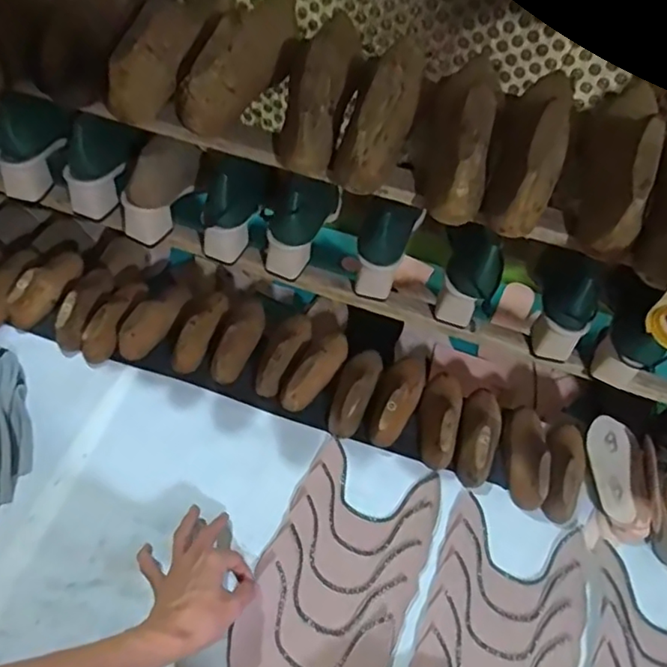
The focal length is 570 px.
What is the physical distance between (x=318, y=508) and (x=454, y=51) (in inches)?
25.33

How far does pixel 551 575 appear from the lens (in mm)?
668

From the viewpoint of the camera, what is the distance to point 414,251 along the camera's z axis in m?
1.15

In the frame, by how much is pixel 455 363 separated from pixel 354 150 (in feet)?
1.76

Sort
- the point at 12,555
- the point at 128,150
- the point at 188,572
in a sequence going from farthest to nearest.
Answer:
the point at 128,150 > the point at 12,555 > the point at 188,572

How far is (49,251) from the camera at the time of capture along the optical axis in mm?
895

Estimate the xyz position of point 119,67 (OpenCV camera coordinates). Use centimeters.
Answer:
(-20.6, -25.7, 55.4)

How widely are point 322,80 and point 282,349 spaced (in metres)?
0.34

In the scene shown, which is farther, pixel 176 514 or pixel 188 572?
pixel 176 514

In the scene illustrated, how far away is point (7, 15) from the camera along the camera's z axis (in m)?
0.57

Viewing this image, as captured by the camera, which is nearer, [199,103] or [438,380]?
[199,103]

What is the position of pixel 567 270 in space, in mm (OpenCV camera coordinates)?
(276, -75, 677)

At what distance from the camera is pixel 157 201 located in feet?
2.34

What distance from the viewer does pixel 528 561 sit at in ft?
2.22

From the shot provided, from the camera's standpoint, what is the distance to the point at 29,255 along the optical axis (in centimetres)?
85.0

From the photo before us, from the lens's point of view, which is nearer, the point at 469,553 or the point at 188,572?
the point at 188,572

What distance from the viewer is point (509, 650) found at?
2.027ft

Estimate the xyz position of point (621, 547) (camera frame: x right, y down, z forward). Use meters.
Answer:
(0.346, 0.257, 0.691)

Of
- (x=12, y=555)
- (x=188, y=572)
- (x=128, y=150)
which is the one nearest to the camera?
(x=188, y=572)

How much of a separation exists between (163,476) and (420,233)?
695 millimetres

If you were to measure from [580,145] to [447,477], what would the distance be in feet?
1.37

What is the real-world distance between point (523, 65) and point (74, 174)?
0.62 m

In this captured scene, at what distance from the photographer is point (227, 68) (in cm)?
57.8
